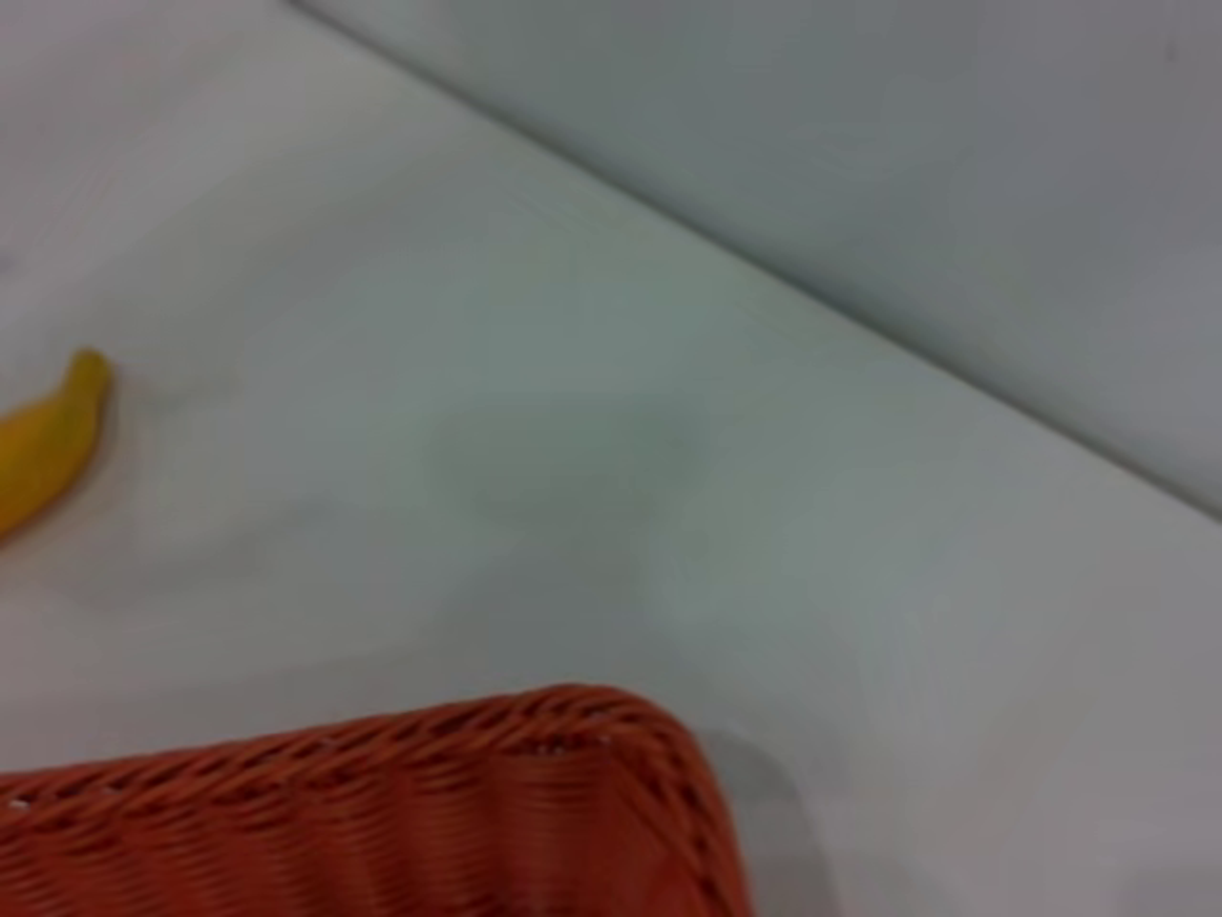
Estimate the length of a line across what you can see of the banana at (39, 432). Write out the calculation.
Real size: about 3.9 cm
Endpoints: (19, 408), (77, 477)
Size in the image = sqrt((77 - 19)^2 + (477 - 408)^2) = 90 px
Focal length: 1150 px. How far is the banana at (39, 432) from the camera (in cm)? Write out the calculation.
Distance = focal length * real size / size in the image = 1150 * 3.9 / 90 = 49.8 cm
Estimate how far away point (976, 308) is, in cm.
49.5
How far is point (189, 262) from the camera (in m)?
0.583
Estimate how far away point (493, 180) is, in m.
0.614
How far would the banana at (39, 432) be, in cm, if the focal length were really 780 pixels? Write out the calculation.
Distance = focal length * real size / size in the image = 780 * 3.9 / 90 = 33.8 cm
